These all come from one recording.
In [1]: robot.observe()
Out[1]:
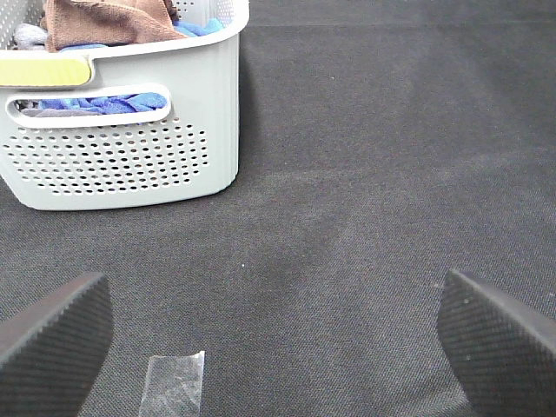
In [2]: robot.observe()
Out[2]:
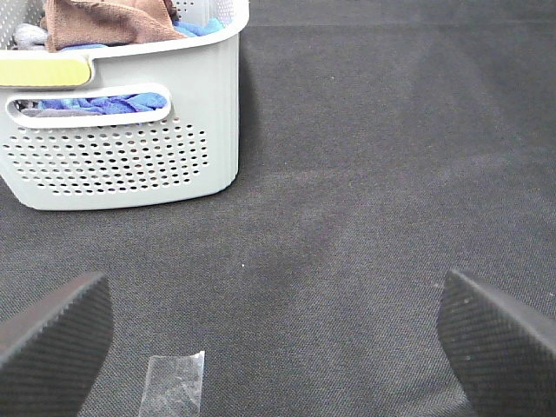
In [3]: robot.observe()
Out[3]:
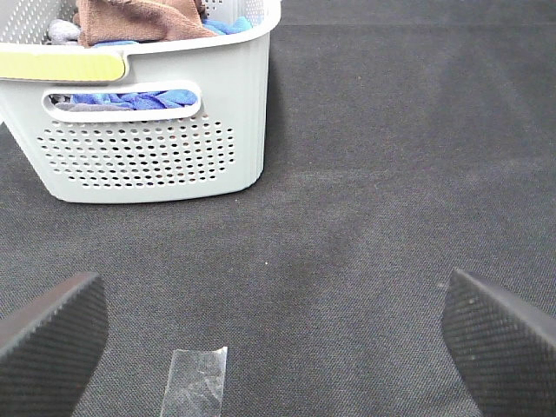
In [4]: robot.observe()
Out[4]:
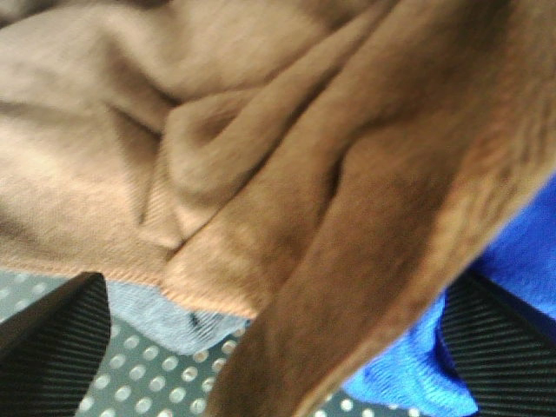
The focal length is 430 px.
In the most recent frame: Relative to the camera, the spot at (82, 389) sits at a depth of 10.5 cm.
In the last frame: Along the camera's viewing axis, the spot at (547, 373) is 8.0 cm out.
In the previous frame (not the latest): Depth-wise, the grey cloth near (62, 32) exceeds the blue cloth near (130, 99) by 6.7 cm.
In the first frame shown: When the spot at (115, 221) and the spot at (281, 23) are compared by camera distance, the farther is the spot at (281, 23).
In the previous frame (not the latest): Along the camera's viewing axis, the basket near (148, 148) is 37.8 cm out.
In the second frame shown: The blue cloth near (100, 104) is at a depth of 41.4 cm.
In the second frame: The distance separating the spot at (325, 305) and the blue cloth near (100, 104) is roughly 28.1 cm.
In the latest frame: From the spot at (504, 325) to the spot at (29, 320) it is 10.0 cm.
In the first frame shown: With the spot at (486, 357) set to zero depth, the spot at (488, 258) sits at 30.6 cm.
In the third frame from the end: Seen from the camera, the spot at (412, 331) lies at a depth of 35.6 cm.
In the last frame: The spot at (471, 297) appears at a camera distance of 10.6 cm.
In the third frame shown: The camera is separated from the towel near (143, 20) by 45.4 cm.
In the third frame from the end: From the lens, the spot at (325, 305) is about 37.0 cm away.
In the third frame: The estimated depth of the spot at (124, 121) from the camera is 34.6 cm.
